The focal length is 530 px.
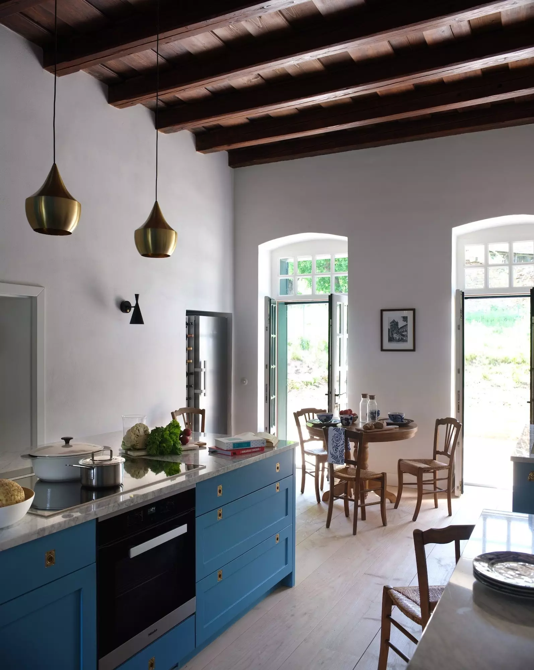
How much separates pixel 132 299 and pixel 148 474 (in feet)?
9.02

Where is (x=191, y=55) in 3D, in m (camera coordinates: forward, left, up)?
(4.32, 0.61, 2.26)

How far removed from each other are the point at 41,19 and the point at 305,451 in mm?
4471

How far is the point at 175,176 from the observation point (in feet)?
18.6

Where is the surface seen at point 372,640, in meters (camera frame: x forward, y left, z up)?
(2.90, -0.57, -1.66)

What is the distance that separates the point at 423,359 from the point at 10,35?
15.6 ft

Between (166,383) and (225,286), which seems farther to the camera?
(225,286)

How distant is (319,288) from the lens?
6.96 meters

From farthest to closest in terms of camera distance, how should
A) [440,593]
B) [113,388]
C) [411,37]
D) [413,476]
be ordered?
1. [413,476]
2. [113,388]
3. [411,37]
4. [440,593]

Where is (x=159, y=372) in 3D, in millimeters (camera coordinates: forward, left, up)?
(5398, 1083, -378)

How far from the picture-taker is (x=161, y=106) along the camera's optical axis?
17.3 ft

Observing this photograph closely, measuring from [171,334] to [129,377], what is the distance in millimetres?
752

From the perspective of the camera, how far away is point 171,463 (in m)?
2.84

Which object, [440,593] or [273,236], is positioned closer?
[440,593]

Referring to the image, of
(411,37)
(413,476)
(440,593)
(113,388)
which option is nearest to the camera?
(440,593)

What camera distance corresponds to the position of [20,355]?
4.05 metres

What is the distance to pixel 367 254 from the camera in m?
6.08

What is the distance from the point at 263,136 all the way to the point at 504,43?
2537mm

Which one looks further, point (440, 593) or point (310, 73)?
point (310, 73)

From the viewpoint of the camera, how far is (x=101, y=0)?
11.6 ft

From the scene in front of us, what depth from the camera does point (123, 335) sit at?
492 cm

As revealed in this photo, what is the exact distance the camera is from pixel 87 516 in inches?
78.9

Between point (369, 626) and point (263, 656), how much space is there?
2.22 ft
